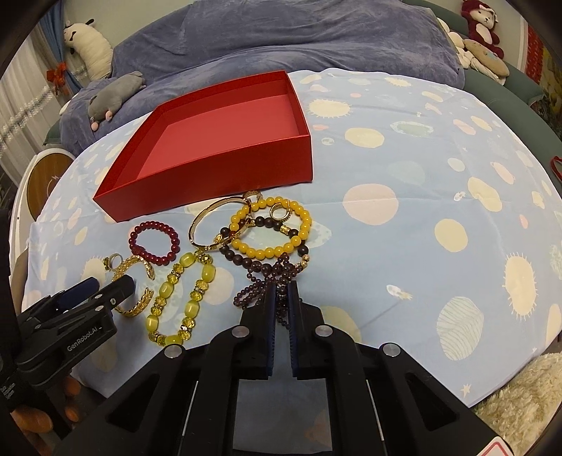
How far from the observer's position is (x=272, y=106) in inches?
11.80

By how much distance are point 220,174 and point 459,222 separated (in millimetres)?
219

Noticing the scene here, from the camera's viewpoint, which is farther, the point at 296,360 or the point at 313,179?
the point at 313,179

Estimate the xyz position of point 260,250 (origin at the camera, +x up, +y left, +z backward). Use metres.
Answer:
(-0.010, 0.016, -0.160)

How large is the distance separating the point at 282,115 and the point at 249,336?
294mm

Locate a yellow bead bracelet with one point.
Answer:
(270, 231)

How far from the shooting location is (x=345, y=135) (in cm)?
23.1

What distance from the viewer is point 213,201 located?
202 millimetres

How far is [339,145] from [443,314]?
0.196m

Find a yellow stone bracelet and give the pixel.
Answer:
[182, 302]

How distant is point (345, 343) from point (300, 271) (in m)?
0.087

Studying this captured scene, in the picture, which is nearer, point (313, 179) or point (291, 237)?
point (291, 237)

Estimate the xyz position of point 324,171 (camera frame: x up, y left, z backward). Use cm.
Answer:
(6.3, -4.1, -20.2)

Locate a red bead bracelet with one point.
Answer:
(154,241)

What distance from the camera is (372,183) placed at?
185mm

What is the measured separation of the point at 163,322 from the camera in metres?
0.145

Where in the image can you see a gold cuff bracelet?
[140, 284]

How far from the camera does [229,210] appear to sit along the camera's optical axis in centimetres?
19.3

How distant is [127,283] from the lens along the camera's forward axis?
152 mm

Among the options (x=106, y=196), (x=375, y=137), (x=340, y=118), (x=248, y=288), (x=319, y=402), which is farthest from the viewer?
(x=340, y=118)

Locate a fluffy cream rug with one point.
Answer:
(520,403)

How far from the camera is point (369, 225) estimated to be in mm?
163

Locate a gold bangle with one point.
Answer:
(214,224)
